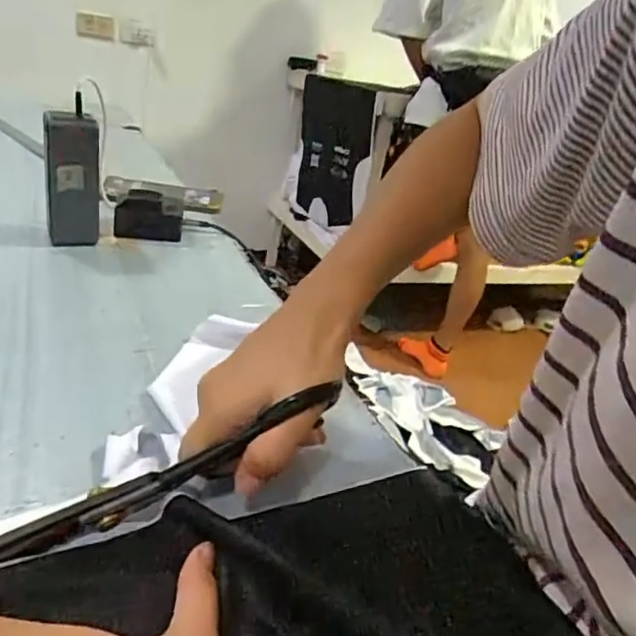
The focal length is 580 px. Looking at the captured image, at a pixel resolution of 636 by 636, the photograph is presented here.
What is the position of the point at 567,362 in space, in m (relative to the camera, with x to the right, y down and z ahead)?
(0.121, 0.021, 0.292)

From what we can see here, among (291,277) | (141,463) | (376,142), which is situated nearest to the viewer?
(141,463)

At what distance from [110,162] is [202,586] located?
1.123 metres

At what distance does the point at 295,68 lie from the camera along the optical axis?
6.803 feet

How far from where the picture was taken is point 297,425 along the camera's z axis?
0.925ft

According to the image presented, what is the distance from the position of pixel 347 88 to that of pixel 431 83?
39.3 centimetres

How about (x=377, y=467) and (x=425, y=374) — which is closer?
(x=377, y=467)

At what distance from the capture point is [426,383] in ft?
6.086

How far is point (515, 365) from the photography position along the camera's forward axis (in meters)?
1.828

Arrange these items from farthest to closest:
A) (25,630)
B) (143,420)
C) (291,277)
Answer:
(291,277) → (143,420) → (25,630)

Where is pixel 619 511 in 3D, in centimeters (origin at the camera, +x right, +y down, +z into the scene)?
(12.5, 8.0, 25.5)

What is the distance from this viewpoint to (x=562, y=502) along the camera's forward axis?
28.5 centimetres

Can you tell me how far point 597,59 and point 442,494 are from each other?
250 millimetres

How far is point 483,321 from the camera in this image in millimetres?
2267

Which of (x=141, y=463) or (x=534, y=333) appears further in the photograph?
(x=534, y=333)

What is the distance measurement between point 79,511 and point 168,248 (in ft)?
1.339

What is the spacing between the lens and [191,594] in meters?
0.248

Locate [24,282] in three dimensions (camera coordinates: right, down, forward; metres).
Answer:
(-0.279, -0.033, 0.531)

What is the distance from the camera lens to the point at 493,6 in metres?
1.387

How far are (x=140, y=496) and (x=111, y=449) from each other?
61 millimetres

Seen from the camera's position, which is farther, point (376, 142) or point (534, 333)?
point (534, 333)

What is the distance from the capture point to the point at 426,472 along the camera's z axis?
0.372 m

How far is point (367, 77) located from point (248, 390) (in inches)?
90.61
